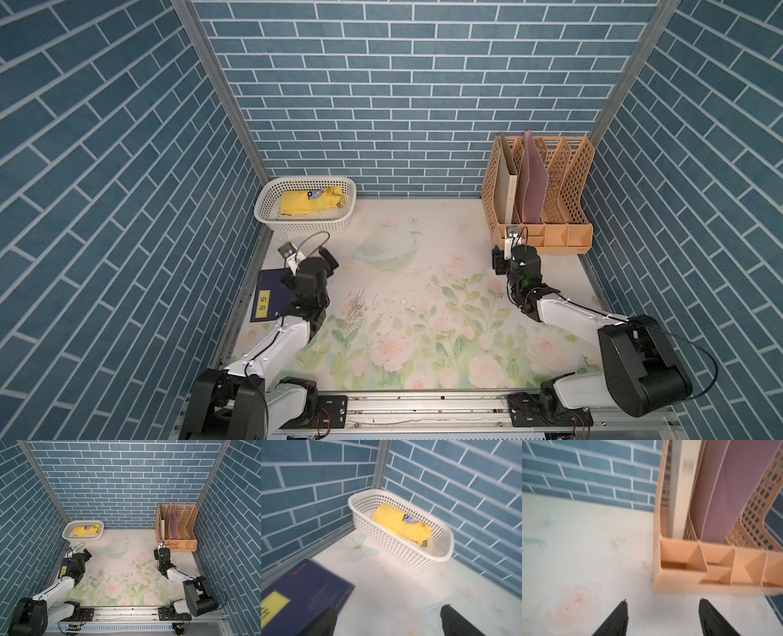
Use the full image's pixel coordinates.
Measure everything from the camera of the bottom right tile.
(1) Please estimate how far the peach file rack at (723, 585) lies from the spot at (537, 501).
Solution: 58.0 cm
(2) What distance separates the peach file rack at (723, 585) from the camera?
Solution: 21.5 cm
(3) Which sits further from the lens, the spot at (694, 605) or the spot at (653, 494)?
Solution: The spot at (653, 494)
